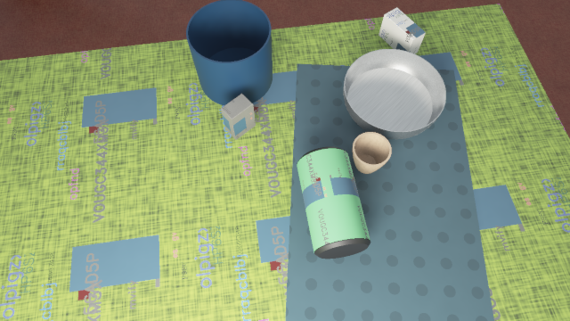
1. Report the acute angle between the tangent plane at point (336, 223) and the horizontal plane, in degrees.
About 11 degrees
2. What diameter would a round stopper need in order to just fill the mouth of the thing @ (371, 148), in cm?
About 4.4 centimetres
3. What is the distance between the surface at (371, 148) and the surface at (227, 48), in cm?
About 27.5 centimetres
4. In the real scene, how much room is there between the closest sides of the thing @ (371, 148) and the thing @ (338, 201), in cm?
About 0.7 centimetres
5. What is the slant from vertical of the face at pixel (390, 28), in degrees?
About 0 degrees
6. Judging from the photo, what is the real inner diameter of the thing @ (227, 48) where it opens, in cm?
About 10.6 centimetres
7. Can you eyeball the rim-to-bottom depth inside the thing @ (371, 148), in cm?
About 4.1 centimetres
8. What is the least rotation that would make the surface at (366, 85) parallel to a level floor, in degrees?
About 0 degrees
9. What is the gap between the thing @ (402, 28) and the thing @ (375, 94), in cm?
About 1.9 centimetres
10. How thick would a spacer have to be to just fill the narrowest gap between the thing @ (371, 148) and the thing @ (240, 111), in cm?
About 13.8 centimetres
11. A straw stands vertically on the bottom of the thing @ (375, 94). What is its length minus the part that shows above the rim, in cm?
About 3.2 centimetres
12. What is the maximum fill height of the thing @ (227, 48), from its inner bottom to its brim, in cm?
About 9.3 centimetres
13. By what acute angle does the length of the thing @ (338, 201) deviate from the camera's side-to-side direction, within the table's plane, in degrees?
About 81 degrees
